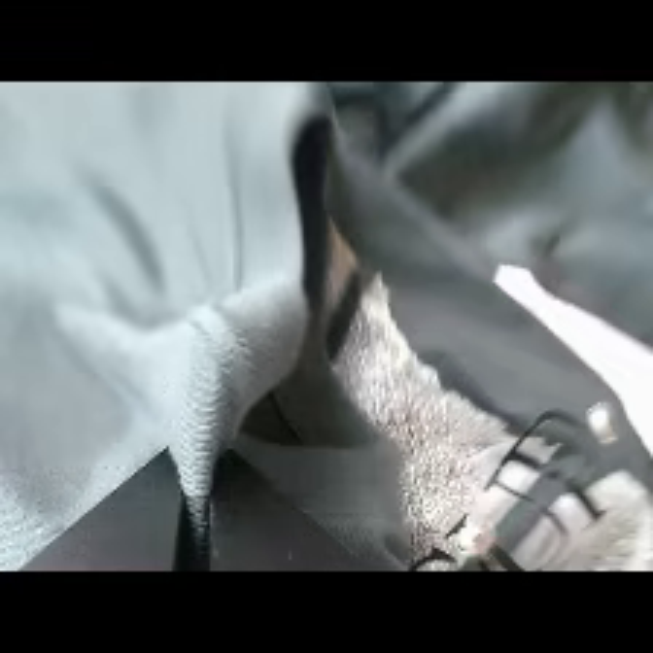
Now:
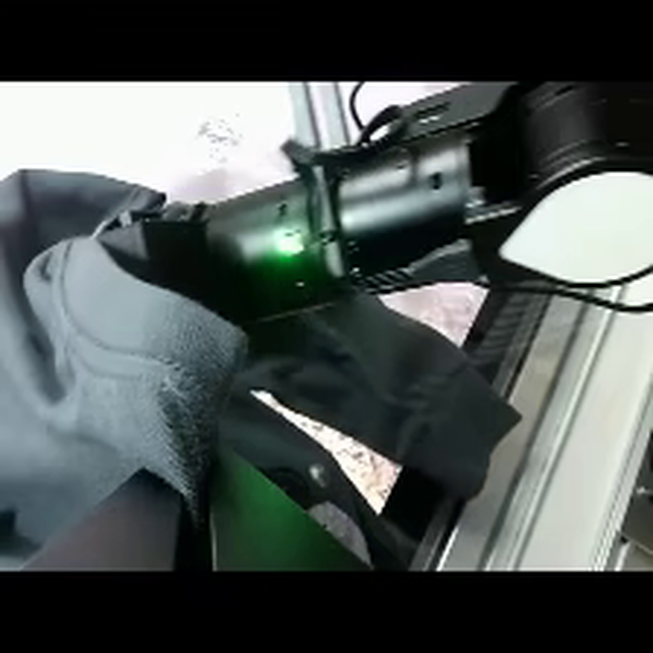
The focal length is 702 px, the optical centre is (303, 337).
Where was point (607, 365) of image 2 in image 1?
out of view
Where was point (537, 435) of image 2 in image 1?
out of view
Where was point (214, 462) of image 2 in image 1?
on the gripper
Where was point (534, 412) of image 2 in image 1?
out of view
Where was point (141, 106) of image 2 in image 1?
out of view
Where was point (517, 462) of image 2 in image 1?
out of view
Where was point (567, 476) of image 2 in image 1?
out of view
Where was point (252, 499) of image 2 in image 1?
on the gripper
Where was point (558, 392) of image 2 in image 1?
out of view
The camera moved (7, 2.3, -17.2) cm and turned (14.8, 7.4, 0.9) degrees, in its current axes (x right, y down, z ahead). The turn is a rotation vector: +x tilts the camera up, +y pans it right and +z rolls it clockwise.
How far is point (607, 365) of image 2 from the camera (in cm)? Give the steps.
Same point in image 1: out of view, so can't triangulate
Depth by eye ≈ 54.1 cm
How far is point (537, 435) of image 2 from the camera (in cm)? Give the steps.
Same point in image 1: out of view, so can't triangulate
Depth by eye ≈ 51.5 cm
